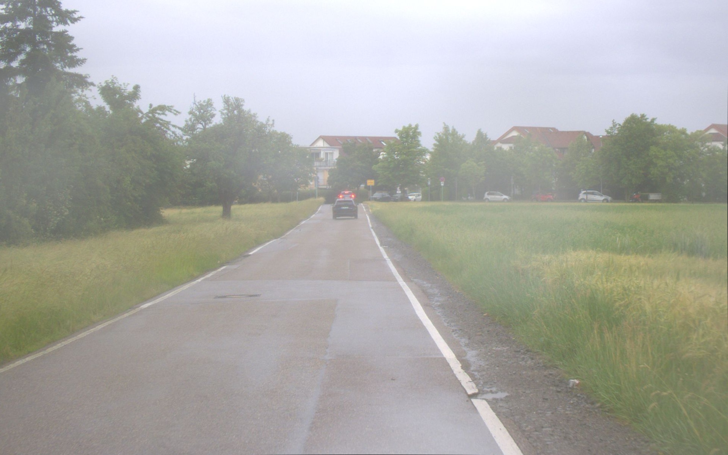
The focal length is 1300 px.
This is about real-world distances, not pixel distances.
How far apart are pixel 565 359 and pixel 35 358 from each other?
5644 millimetres

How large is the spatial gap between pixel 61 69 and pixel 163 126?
14.7 m

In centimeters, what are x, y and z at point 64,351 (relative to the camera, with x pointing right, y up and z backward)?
(-323, -139, -1413)

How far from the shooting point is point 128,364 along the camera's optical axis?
41.5 ft

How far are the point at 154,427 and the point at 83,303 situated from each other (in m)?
10.1

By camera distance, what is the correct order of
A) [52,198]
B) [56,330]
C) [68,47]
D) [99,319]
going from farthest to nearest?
[68,47] → [52,198] → [99,319] → [56,330]

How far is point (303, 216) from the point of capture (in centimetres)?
7269

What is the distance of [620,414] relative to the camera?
9.12 meters

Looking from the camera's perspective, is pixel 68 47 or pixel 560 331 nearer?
pixel 560 331

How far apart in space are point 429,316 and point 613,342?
6502mm

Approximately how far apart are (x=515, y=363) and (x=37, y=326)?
22.8ft

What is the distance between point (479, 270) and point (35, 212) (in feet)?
101

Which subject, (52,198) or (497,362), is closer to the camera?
(497,362)

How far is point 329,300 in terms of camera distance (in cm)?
1999

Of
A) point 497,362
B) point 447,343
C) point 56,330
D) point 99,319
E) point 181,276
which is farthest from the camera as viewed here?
point 181,276

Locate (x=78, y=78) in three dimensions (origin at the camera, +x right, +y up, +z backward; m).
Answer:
(-12.74, 6.46, -58.41)

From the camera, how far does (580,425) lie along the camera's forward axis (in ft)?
29.2

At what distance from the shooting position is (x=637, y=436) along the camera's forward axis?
828 cm

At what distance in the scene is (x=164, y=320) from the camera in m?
17.8

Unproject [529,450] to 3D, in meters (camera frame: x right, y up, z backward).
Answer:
(1.05, -1.40, -8.07)

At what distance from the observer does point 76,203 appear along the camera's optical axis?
54.5 meters

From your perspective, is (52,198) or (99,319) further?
(52,198)

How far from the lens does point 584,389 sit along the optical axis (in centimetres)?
1032
